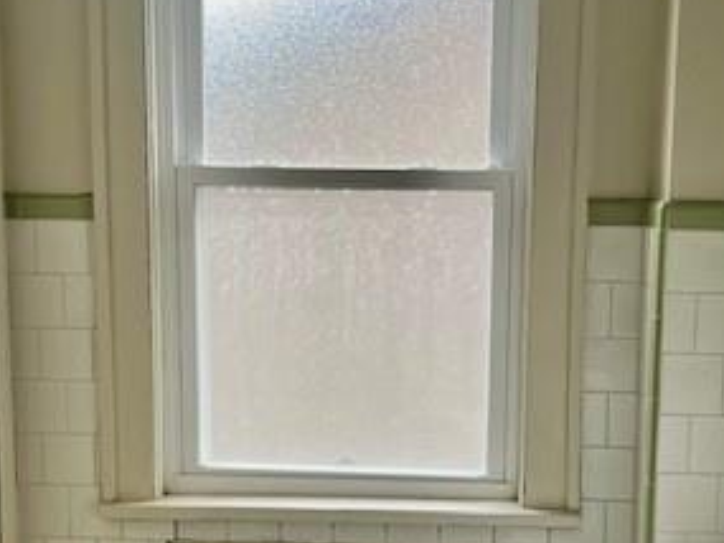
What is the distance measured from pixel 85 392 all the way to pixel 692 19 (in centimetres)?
145

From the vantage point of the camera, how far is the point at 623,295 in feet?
9.02

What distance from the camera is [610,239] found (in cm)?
274

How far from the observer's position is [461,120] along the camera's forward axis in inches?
112

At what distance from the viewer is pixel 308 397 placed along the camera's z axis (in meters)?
2.90

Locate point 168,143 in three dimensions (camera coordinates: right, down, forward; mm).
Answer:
(-410, -271, 2852)

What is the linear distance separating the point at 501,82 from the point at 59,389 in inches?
44.9

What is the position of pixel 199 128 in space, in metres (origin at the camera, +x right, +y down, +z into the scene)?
(-0.35, -0.31, 2.88)

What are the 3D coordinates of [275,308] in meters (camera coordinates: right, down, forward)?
(-0.19, 0.08, 2.89)

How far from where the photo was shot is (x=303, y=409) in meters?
2.91

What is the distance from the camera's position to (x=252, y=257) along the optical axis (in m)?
2.88

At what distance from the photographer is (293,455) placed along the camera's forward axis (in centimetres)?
292

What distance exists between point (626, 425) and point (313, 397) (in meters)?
0.67

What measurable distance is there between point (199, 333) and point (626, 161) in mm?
977

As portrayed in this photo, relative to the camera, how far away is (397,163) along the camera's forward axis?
2.85 m

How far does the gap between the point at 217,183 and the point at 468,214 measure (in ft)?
1.78

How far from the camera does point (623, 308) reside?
9.03ft

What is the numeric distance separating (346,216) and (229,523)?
2.32 feet
